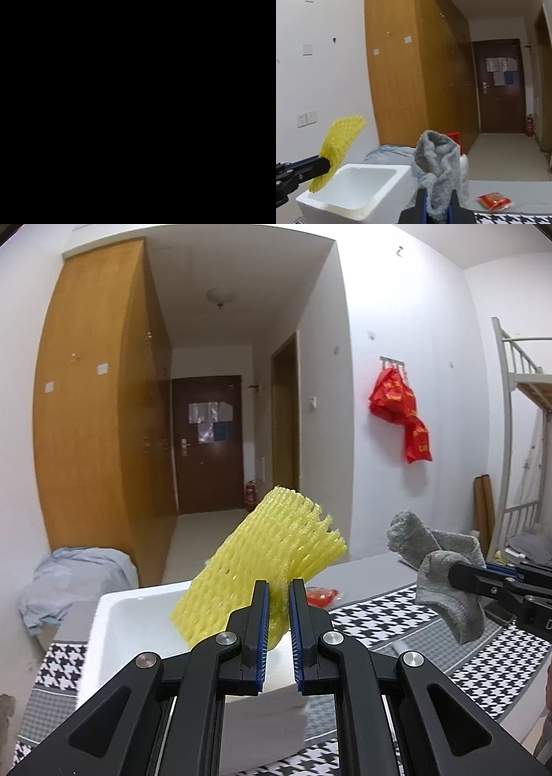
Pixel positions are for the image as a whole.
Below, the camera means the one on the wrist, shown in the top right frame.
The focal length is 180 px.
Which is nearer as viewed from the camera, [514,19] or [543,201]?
[543,201]

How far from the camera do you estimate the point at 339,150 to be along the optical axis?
0.597 feet

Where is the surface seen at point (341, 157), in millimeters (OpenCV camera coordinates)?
(-82, 47, 185)

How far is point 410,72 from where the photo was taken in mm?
1556

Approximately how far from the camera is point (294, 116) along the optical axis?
3.516ft

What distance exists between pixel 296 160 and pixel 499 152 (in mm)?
2654

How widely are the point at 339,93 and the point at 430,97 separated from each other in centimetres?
80.5

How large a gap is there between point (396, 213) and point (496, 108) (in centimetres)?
374.8

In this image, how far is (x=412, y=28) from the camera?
4.860 ft

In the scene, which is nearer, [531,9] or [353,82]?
[353,82]

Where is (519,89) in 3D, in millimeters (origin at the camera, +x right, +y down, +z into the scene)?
(2151, -561, 3256)

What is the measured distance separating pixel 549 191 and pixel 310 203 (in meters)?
0.583

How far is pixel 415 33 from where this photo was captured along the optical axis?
58.03 inches

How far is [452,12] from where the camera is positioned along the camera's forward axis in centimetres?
251.6

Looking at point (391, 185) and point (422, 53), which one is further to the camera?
point (422, 53)

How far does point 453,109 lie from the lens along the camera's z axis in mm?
2168

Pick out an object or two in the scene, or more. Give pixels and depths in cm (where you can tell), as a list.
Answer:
- white foam box (354, 198): 38.2 cm
- pump bottle (463, 163)
- grey sock (439, 163): 13.0 cm
- red packet (495, 201): 36.5 cm

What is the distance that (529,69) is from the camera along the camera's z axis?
3.092 meters
